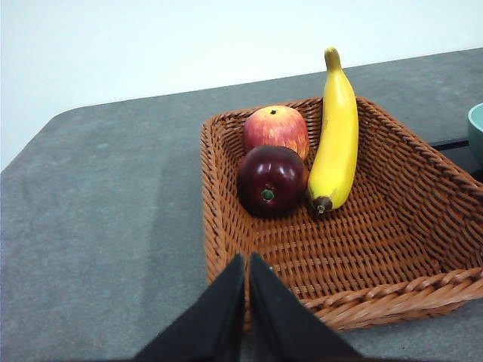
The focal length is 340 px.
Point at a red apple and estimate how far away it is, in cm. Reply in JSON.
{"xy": [275, 130], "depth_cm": 33.6}
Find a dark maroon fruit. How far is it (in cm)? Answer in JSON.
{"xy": [272, 179], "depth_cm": 29.1}
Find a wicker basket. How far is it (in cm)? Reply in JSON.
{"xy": [377, 256], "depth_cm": 27.0}
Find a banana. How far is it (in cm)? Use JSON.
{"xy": [335, 136], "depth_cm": 33.6}
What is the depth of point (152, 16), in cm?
60.7
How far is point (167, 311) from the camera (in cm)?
25.4
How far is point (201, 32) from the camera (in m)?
0.632
